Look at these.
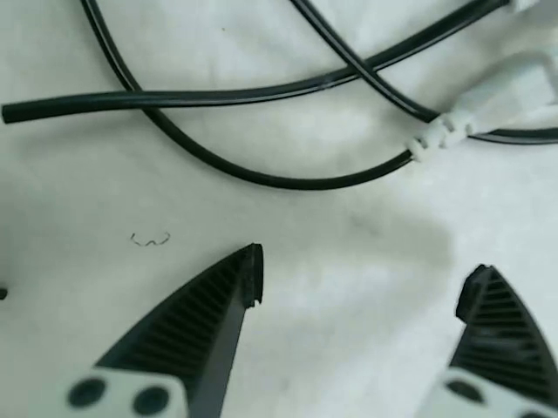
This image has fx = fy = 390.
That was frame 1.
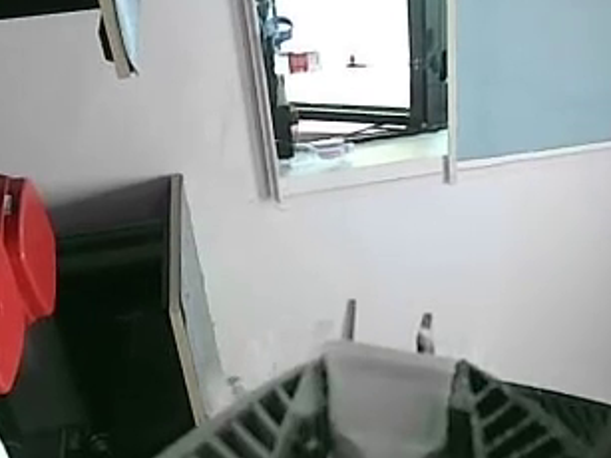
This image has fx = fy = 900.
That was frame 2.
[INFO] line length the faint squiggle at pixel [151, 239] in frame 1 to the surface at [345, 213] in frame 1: 0.060 metres
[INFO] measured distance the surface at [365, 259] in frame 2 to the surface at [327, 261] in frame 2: 0.107 metres
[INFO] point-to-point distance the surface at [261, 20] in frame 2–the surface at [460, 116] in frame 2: 0.551 metres
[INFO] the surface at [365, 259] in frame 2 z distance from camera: 2.518 metres
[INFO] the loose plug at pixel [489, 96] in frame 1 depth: 0.095 metres
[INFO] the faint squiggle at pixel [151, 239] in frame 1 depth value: 0.121 metres
